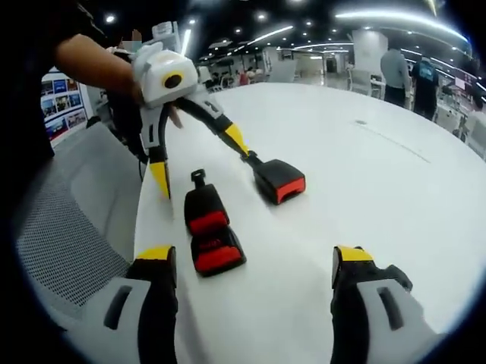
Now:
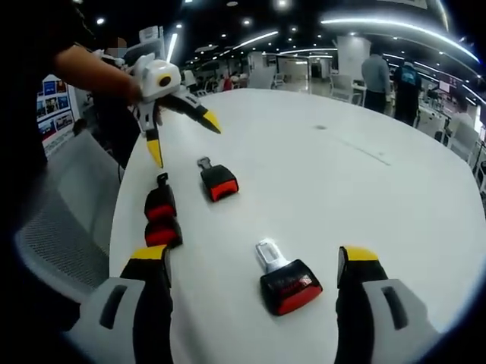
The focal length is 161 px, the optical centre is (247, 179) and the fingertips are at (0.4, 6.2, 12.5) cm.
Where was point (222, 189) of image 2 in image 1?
[289, 188]
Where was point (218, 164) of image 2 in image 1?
[272, 159]
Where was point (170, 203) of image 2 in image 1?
[220, 208]
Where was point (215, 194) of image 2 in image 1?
[281, 195]
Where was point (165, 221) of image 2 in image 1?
[220, 232]
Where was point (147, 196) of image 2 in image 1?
[185, 199]
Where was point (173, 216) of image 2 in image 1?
[227, 224]
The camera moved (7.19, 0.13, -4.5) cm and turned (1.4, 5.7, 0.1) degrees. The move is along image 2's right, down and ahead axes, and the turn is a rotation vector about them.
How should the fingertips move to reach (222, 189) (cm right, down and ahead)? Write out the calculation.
In image 1: (289, 188)
Lens distortion: small
Without the rotation = (289, 188) rotated by (-1.4, -5.7, -0.1) degrees = (272, 192)
Disparity in x = 272 − 222 = 50 px
Pixels from centre = 272 − 247 = 25 px
Depth = (focal length × move right − pixels from centre × move ahead) ÷ disparity = (161 × 7.19 − 25 × (-4.5)) ÷ 50 = (1157.59 − (-112.5)) ÷ 50 = 1270.09 ÷ 50 = 25.4 cm
Right of the camera ≈ -4.1 cm
Down from the camera ≈ 1.5 cm
Offset = (right, down, depth) − fingertips = (-4.1, 1.5, 25.4) − (0.4, 6.2, 12.5) = (-4.5, -4.7, 12.9) cm
Is that point where the fingertips would close? no
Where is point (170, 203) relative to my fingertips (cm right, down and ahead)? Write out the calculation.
In image 1: (220, 208)
Lens distortion: too large to triangulate
Depth ≈ 22.7 cm
Right of the camera ≈ -11.9 cm
Down from the camera ≈ 3.7 cm
Offset = (right, down, depth) − fingertips = (-11.9, 3.7, 22.7) − (0.4, 6.2, 12.5) = (-12.3, -2.5, 10.2) cm
Is that point where the fingertips would close? no
